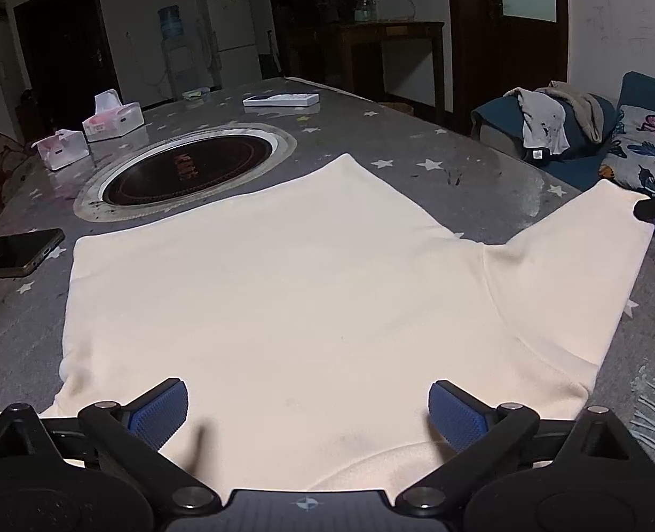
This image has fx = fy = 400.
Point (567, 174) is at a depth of 41.9 in.
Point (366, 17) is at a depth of 96.8 in.
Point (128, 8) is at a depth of 137.4 in.
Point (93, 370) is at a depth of 7.9 in.
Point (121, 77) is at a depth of 152.7 in.
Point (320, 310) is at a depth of 9.1 in.
